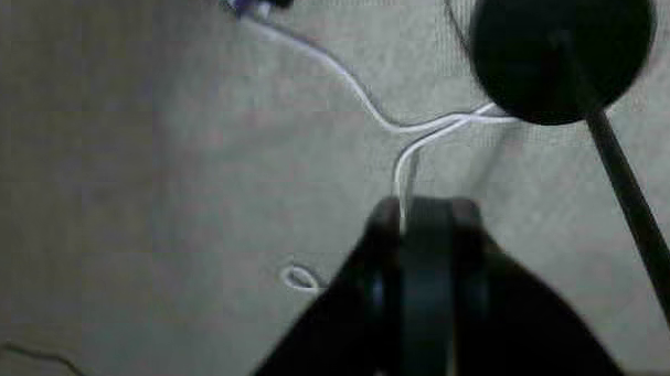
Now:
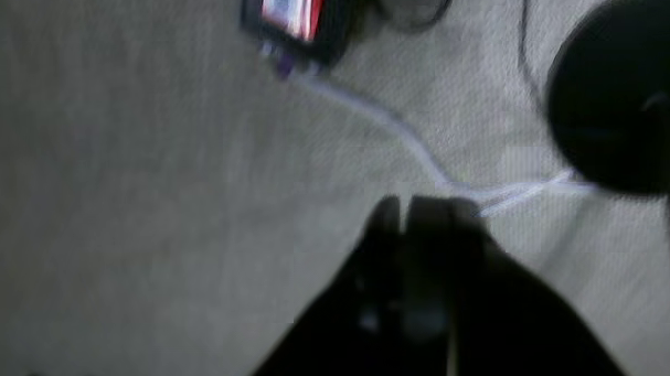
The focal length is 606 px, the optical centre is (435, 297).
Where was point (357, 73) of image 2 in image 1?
[299, 16]
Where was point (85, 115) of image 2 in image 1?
[17, 61]
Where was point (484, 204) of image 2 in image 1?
[417, 138]
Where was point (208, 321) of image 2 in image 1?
[144, 273]
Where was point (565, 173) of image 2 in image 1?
[487, 107]
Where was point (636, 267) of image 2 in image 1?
[546, 190]
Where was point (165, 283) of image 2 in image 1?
[98, 236]
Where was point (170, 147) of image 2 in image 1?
[109, 92]
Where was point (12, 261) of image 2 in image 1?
out of view
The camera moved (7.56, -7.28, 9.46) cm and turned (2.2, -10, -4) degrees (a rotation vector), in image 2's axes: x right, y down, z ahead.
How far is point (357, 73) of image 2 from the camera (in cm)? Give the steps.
Same point in image 1: (299, 16)
Lens distortion: small
Corrected for the turn = (299, 16) rotated by (-2.2, 10, 4) degrees = (426, 44)
Shift in x = 426 - 357 = 69 px
Pixels from centre = 426 - 435 = -9 px
Depth = (focal length × move right - pixels from centre × move ahead) / shift = (606 × 7.56 - (-9) × 9.46) / 69 = (4581.36 - (-85.14)) / 69 = 4666.5 / 69 = 67.6 cm
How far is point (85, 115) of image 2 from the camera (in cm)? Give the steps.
Same point in image 1: (17, 61)
Lens distortion: small
Corrected for the turn = (17, 61) rotated by (-2.2, 10, 4) degrees = (176, 86)
Shift in x = 176 - 85 = 91 px
Pixels from centre = 176 - 435 = -259 px
Depth = (focal length × move right - pixels from centre × move ahead) / shift = (606 × 7.56 - (-259) × 9.46) / 91 = (4581.36 - (-2450.14)) / 91 = 7031.5 / 91 = 77.3 cm
